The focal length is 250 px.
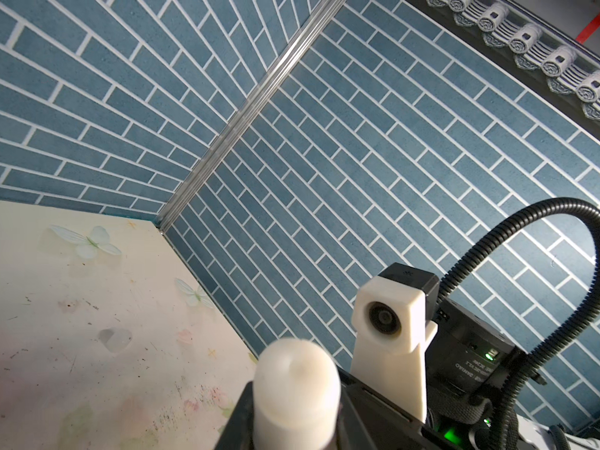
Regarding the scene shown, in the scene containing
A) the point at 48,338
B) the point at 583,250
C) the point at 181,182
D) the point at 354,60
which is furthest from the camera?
the point at 181,182

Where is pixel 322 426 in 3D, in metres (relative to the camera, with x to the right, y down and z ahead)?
(0.006, 0.049, 0.062)

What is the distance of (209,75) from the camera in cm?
57.7

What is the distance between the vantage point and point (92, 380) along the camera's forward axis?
30.8cm

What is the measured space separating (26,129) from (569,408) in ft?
3.651

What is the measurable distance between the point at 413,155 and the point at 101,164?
0.690 meters

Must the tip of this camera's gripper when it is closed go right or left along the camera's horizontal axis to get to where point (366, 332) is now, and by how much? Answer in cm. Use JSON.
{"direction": "right", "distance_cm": 4.0}

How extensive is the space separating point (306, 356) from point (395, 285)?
74 millimetres

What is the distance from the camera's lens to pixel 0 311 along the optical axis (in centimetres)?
29.3

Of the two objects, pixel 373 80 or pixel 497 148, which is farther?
pixel 373 80

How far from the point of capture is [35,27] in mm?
340

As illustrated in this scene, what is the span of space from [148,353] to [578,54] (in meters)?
0.985

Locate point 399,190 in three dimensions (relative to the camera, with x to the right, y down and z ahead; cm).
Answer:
(23.7, -7.3, 62.0)

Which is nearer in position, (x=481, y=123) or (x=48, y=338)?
(x=48, y=338)

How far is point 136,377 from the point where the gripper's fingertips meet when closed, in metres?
0.391

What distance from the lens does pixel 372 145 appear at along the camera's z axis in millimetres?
646

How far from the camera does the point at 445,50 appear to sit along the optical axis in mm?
627

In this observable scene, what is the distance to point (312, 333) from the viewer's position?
63.7 cm

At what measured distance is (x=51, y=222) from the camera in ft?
1.473

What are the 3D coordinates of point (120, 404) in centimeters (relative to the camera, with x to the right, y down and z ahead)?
(-24.2, 22.5, 31.2)

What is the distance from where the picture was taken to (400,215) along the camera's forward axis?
0.614 meters

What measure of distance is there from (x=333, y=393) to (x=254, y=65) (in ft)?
2.387

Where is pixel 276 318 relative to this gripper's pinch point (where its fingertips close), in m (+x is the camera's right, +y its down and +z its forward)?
(-0.062, 0.181, 0.575)

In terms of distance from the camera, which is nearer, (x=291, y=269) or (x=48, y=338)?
(x=48, y=338)

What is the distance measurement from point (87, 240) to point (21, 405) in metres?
0.306

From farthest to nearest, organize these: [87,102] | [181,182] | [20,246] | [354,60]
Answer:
[181,182] > [354,60] > [87,102] > [20,246]

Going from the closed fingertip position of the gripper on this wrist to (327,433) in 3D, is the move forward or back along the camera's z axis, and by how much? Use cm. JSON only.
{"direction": "back", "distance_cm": 2.5}
